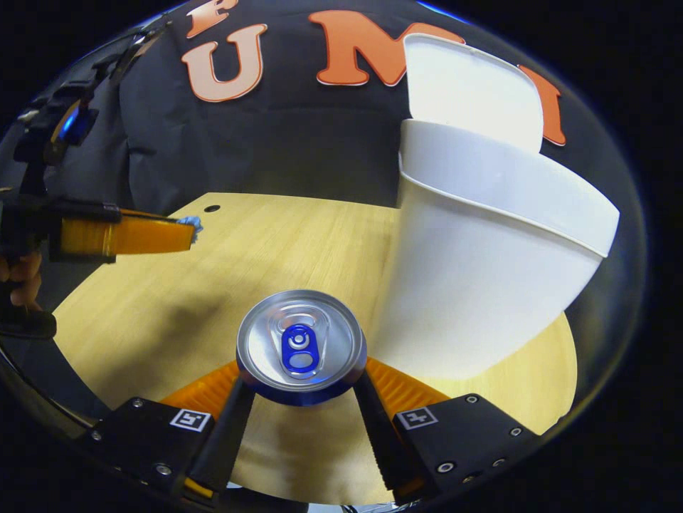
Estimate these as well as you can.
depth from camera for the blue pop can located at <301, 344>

10.5cm, roughly.

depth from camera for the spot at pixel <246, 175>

55.2cm, roughly.

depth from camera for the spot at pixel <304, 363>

9.9cm, roughly.

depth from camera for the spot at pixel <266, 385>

8.8cm, roughly.

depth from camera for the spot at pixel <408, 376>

11.1cm, roughly.

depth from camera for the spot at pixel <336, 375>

9.7cm, roughly.

